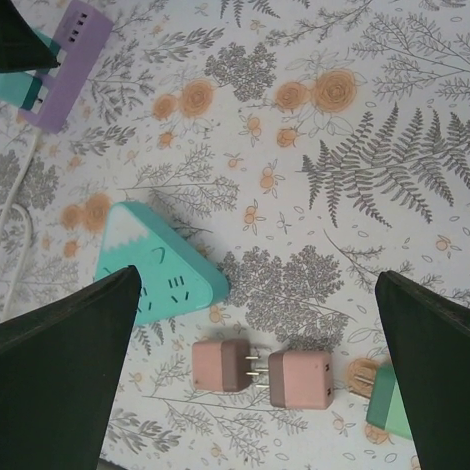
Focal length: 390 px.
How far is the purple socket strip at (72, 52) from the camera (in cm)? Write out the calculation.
Real size ≈ 15.4 cm
Endpoints: (36, 125), (94, 9)
Apparent size = √((94 - 36)² + (125 - 9)²) = 130 px
Distance from the camera = focal length · real size / apparent size = 390 · 15.4 / 130 = 46.2 cm
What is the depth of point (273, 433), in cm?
32.7
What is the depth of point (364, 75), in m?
0.335
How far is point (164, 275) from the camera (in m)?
0.352
